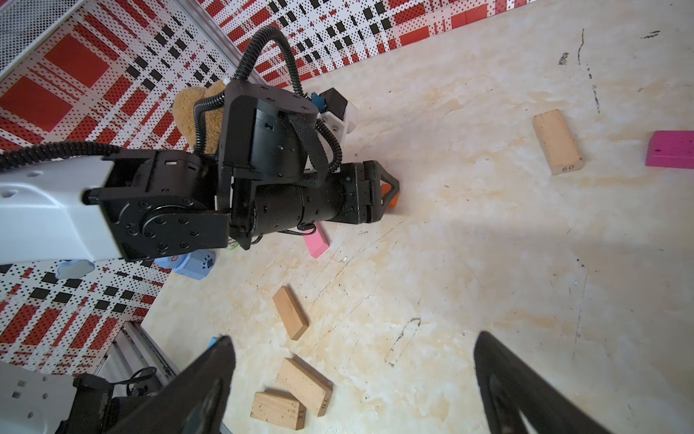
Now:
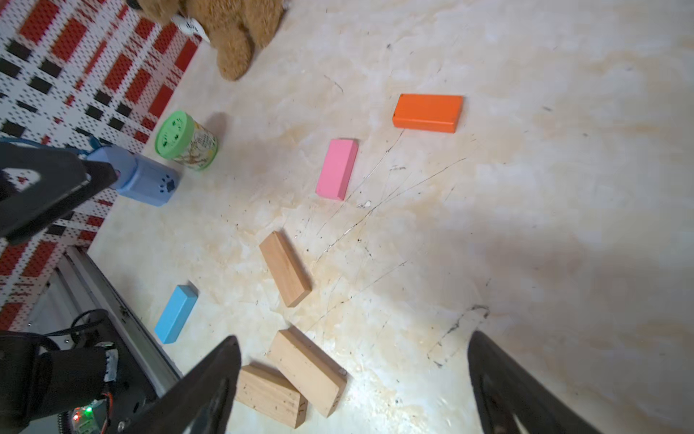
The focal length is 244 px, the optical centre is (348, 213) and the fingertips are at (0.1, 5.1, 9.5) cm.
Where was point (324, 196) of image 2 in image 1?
[316, 257]
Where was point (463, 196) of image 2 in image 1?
[402, 246]
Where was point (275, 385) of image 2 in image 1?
[282, 399]
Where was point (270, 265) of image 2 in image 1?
[279, 311]
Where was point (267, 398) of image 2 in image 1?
[276, 410]
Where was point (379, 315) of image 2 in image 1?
[353, 336]
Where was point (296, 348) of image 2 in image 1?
[296, 368]
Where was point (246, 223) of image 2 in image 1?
[263, 284]
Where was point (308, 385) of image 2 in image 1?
[304, 394]
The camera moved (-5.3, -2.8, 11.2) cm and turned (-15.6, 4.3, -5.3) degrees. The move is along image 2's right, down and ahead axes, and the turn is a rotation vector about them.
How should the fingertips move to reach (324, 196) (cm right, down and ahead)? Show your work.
In image 1: (316, 257)
Lens distortion: small
Corrected for the turn = (316, 257) rotated by (15.6, -4.3, 5.3) degrees = (297, 186)
Parallax in x = 297 - 324 = -27 px
Pixels from centre = 297 - 348 = -51 px
Depth = (focal length · move right - pixels from centre · move ahead) / parallax = (244 · (-5.3) - (-51) · 11.2) / (-27) = (-1293.2 - (-571.2)) / (-27) = -722 / (-27) = 26.7 cm
Right of the camera ≈ -2.7 cm
Down from the camera ≈ -1.7 cm
From the fingertips = (right, down, depth) - fingertips = (-2.7, -1.7, 26.7) - (0.1, 5.1, 9.5) = (-2.8, -6.8, 17.2) cm
Between the fingers? no
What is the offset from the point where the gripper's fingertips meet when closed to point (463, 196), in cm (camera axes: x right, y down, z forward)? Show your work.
In image 1: (402, 246)
Lens distortion: small
Corrected for the turn = (402, 246) rotated by (15.6, -4.3, 5.3) degrees = (383, 183)
Parallax in x = 383 - 463 = -80 px
Pixels from centre = 383 - 348 = 35 px
Depth = (focal length · move right - pixels from centre · move ahead) / parallax = (244 · (-5.3) - 35 · 11.2) / (-80) = (-1293.2 - 392) / (-80) = -1685.2 / (-80) = 21.1 cm
Right of the camera = (x - centre x) · depth / focal length = (463 - 348) · 21.1 / 244 = 9.9 cm
Down from the camera = (y - centre y) · depth / focal length = (196 - 213) · 21.1 / 244 = -1.5 cm
From the fingertips = (right, down, depth) - fingertips = (9.9, -1.5, 21.1) - (0.1, 5.1, 9.5) = (9.8, -6.6, 11.6) cm
Between the fingers? no
